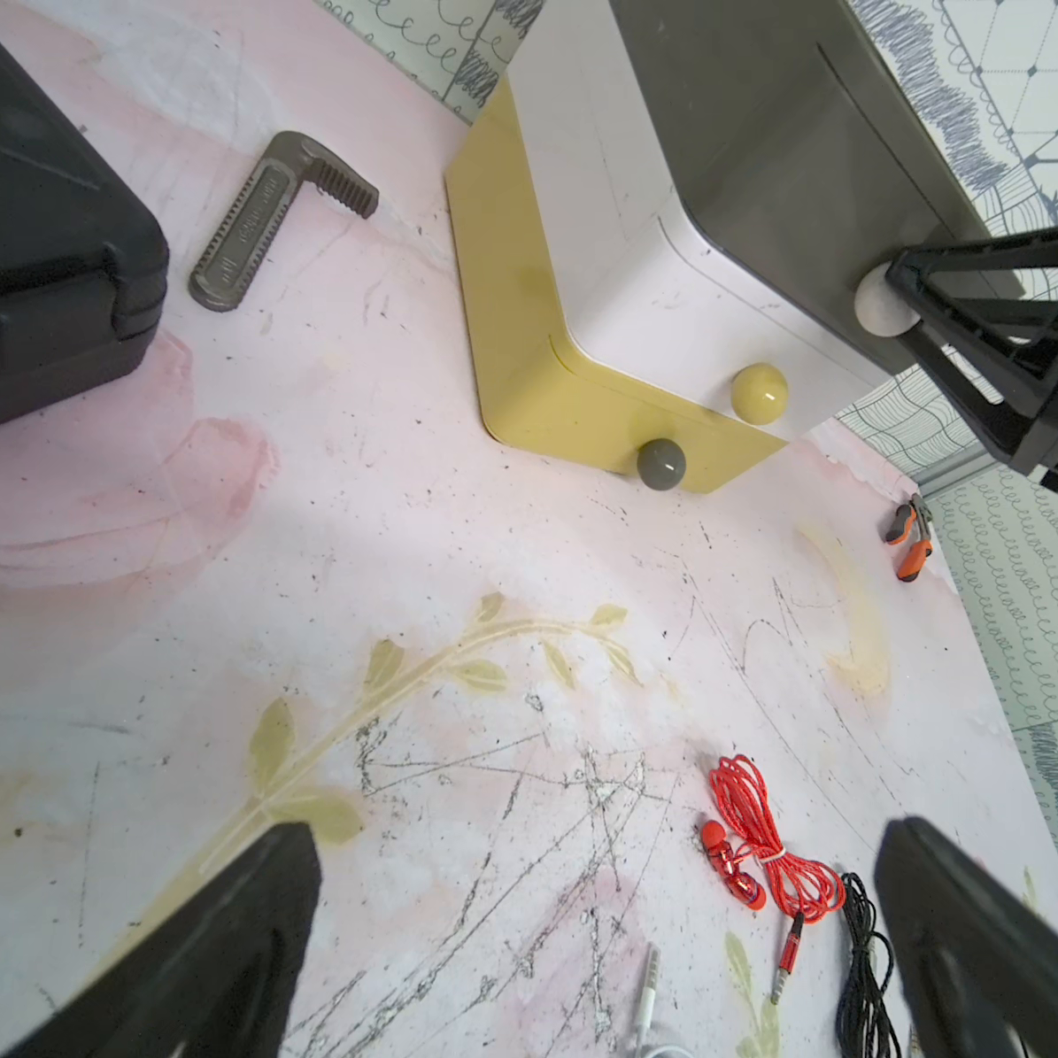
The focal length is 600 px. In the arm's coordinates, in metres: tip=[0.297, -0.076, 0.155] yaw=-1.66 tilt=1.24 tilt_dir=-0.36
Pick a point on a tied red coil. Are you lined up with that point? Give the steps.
Tied red coil: pixel (760, 855)
Where the gripper would land if it went straight down: (309, 936)
Gap right in the image ~ 0.220 m
Gap up in the image ~ 0.047 m
Image right, in the arm's axes = (cos(yaw), sin(yaw)) = (cos(-1.66), sin(-1.66)) = (-0.089, -0.996)
Image up, in the arm's axes = (-sin(yaw), cos(yaw)) = (0.996, -0.089)
Move = gap right * image right + gap up * image up = 0.220 * (-0.089, -0.996) + 0.047 * (0.996, -0.089) = (0.027, -0.223) m
New position = tip + move = (0.297, -0.076) + (0.027, -0.223) = (0.324, -0.299) m
Distance to move = sqrt(0.027**2 + (-0.223)**2) = 0.225 m
Lined up (within 0.02 m)? 0.225 >= 0.02, so no
